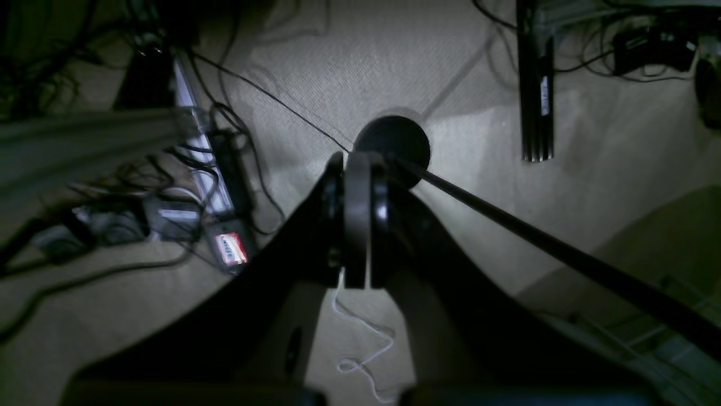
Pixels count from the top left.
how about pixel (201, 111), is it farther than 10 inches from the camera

Yes.

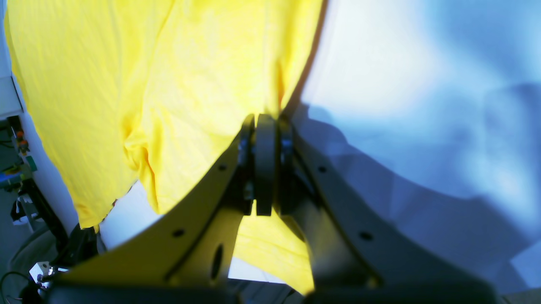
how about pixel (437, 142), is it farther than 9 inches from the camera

No.

